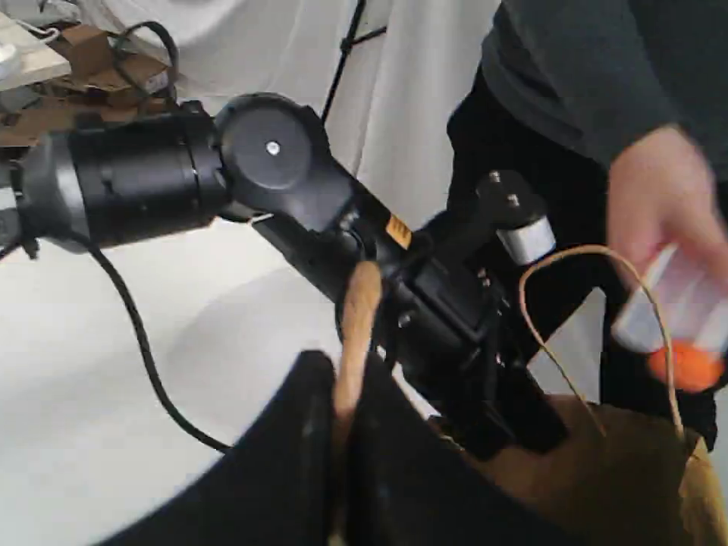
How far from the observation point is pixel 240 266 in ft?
2.84

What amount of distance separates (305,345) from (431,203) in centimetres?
91.1

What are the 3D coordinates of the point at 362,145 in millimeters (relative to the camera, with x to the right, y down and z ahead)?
(-5, -334, 1787)

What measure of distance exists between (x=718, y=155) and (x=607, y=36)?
22.7 cm

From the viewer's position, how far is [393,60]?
159.9 centimetres

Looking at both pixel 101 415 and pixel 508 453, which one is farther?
pixel 101 415

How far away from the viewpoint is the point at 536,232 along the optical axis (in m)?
0.39

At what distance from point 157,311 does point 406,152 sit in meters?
0.97

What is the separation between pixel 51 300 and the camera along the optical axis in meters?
0.80

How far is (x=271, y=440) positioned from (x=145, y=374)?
67.8cm

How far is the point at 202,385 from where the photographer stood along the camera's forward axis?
715mm

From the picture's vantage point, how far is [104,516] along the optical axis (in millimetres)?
600

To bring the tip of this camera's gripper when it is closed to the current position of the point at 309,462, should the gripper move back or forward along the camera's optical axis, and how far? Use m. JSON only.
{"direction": "back", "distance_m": 0.042}

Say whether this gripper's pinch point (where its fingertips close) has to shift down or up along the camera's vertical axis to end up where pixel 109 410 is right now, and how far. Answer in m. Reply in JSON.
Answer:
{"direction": "down", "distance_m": 0.113}

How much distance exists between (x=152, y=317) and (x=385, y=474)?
0.75m

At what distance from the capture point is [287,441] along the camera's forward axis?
84 mm

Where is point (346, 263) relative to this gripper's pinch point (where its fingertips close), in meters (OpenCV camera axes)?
(-0.005, -0.028, 0.241)

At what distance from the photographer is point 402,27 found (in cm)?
154.7

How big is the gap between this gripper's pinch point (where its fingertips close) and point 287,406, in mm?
29

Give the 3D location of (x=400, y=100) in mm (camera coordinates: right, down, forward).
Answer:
(85, -408, 1619)

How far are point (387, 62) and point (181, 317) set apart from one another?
1.02m

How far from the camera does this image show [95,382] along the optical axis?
711mm

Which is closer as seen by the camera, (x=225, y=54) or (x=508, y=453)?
(x=508, y=453)

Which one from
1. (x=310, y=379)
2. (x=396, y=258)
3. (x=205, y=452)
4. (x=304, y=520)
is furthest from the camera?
(x=205, y=452)

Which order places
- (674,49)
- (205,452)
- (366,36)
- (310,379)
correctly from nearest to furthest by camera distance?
1. (310,379)
2. (674,49)
3. (205,452)
4. (366,36)

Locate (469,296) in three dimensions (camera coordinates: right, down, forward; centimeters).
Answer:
(5.6, 1.3, 37.4)
